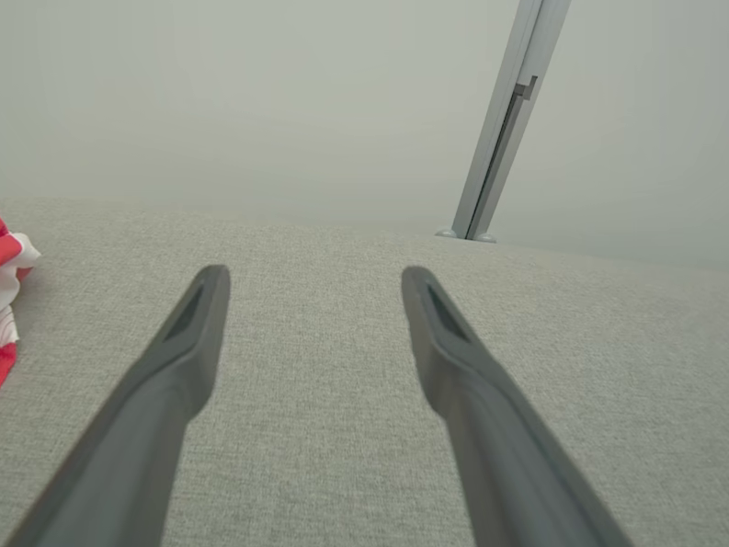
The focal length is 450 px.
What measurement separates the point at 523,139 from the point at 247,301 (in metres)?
0.570

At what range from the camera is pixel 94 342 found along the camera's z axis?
0.260 metres

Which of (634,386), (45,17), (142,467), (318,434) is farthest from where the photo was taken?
(45,17)

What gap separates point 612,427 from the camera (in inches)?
10.70

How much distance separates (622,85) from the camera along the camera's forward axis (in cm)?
67.6

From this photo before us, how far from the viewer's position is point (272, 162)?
0.707 metres

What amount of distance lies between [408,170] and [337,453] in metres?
0.566

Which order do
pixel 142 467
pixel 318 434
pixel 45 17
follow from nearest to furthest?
pixel 142 467
pixel 318 434
pixel 45 17

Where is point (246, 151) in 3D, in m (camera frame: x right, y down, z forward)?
(-0.187, -0.195, 0.695)

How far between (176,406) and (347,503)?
0.524 ft

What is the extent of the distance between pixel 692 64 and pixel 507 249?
476 millimetres

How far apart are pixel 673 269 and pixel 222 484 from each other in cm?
50.6

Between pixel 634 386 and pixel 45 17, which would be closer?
pixel 634 386

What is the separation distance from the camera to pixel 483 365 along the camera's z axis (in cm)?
7.8

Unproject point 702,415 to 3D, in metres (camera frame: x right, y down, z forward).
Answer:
(0.209, 0.088, 0.295)

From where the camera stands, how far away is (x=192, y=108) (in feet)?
2.152

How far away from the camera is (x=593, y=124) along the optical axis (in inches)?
27.83

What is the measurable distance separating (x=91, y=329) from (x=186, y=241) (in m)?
0.130

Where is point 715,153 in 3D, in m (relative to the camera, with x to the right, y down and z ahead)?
(0.560, -0.192, 0.738)

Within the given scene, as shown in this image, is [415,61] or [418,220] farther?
[418,220]

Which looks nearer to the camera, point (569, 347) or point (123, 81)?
point (569, 347)

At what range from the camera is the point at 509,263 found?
1.440 ft

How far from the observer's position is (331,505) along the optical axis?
206 mm
